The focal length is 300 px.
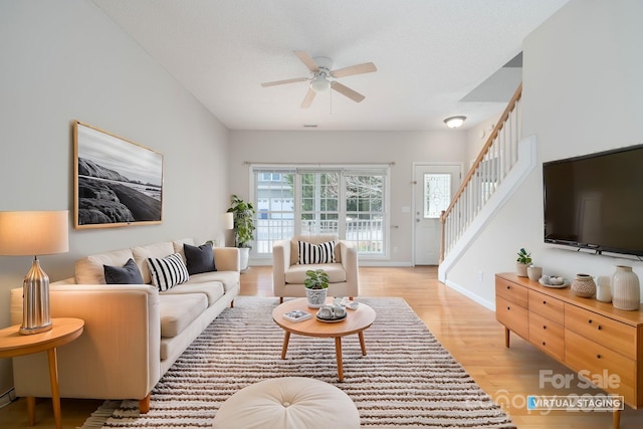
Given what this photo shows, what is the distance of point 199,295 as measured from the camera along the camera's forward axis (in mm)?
2574

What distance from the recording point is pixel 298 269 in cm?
373

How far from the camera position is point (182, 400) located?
1.88 metres

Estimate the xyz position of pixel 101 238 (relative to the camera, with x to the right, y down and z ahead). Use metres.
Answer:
(-1.88, 0.21, 2.60)

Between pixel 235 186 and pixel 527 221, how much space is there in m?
5.07

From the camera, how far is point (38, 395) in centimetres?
174

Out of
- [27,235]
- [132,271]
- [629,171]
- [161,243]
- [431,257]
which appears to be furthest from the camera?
[431,257]

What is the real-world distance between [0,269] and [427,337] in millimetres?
3149

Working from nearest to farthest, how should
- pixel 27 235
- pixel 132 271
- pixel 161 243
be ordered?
pixel 27 235 < pixel 132 271 < pixel 161 243

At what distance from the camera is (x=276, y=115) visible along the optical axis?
5.22 meters

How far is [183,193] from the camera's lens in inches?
162

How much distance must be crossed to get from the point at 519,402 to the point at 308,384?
140cm

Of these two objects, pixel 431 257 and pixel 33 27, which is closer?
pixel 33 27

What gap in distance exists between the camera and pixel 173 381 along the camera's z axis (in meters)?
2.10

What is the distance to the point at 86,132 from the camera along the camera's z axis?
7.80 feet

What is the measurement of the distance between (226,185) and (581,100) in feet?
17.7

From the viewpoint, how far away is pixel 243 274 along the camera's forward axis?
547 cm

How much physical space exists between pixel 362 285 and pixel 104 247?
3362 millimetres

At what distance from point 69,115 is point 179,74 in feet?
5.77

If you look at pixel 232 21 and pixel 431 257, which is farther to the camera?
pixel 431 257

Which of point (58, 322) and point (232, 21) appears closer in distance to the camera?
point (58, 322)

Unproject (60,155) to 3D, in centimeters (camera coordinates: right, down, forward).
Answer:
(-187, -43, 218)

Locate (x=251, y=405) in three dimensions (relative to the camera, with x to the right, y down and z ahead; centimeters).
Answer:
(-30, 83, 132)
